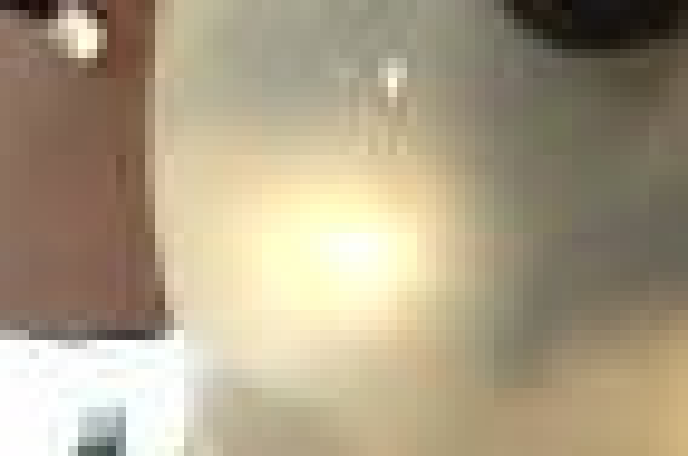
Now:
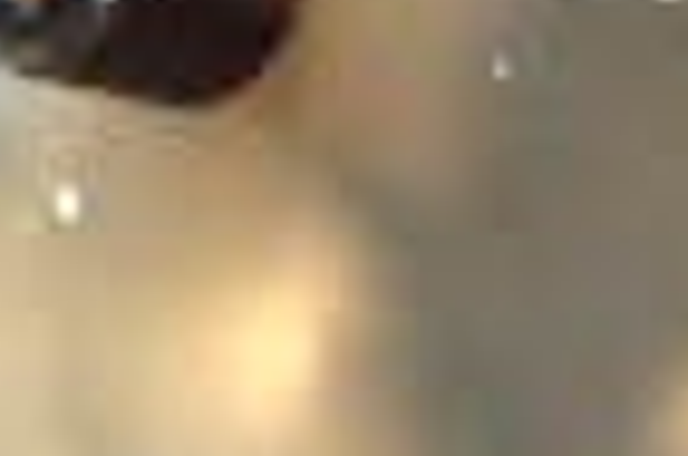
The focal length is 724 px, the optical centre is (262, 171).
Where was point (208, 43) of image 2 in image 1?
[624, 9]
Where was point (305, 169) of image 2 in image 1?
[653, 140]
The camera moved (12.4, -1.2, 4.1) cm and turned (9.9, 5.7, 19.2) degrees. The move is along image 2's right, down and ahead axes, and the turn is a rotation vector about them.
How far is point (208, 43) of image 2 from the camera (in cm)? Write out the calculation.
Same point in image 1: (624, 9)
Lens distortion: too large to triangulate
Estimated depth: about 27.1 cm
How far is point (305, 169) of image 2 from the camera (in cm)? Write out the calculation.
Same point in image 1: (653, 140)
Lens distortion: too large to triangulate
Estimated depth: about 28.4 cm
